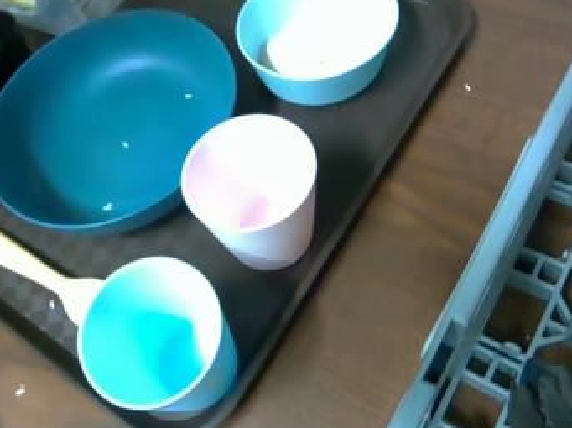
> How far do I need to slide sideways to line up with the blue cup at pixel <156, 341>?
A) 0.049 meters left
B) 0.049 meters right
A) 0.049 meters left
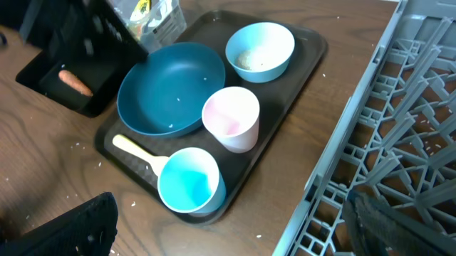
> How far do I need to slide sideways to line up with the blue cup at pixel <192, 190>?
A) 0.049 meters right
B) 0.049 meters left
B) 0.049 meters left
